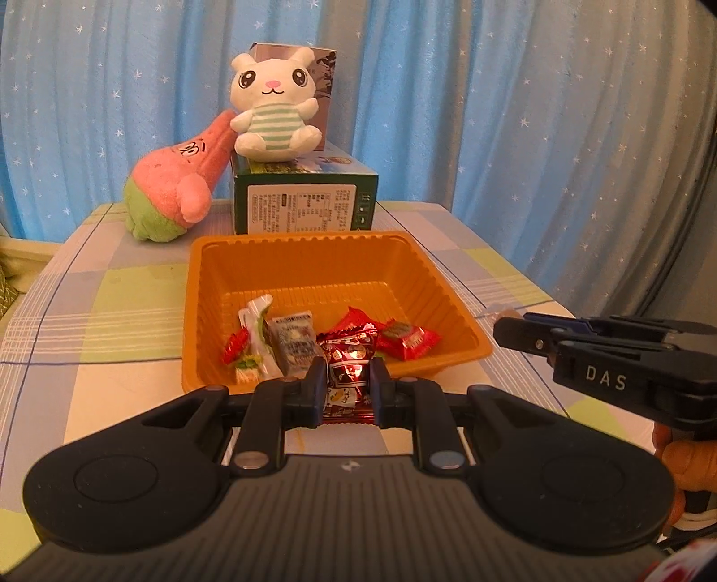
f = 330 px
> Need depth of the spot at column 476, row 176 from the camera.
832 millimetres
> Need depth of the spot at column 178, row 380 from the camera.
284 millimetres
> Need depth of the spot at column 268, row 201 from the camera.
430 millimetres
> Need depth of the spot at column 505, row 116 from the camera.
730 millimetres
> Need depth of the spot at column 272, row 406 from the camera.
83 millimetres
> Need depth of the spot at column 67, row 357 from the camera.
261 millimetres
